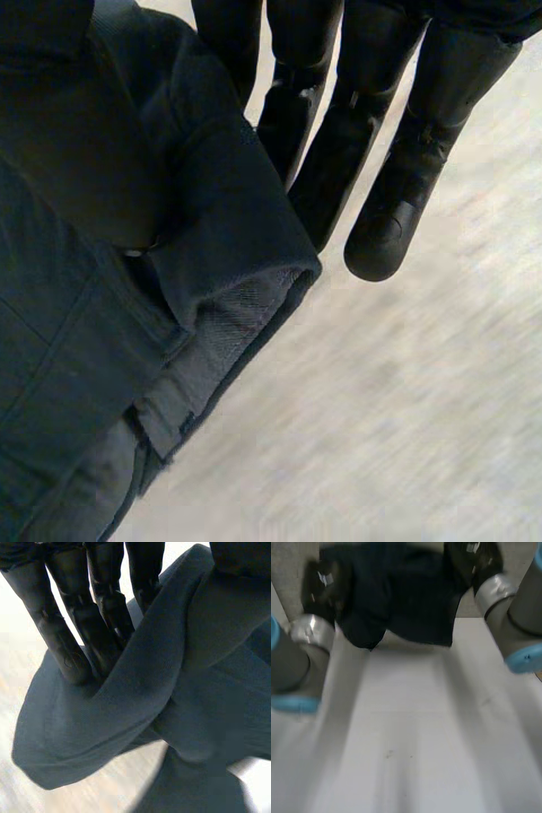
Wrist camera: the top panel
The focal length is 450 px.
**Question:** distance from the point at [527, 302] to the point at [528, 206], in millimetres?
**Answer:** approx. 114 millimetres

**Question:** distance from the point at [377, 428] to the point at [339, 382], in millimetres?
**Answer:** approx. 63 millimetres

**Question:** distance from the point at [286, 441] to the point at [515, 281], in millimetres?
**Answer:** approx. 317 millimetres

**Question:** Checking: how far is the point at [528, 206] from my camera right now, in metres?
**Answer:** approx. 0.542 metres

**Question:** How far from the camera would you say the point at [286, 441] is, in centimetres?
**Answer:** approx. 51.4 centimetres

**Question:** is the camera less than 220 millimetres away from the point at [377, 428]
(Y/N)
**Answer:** N

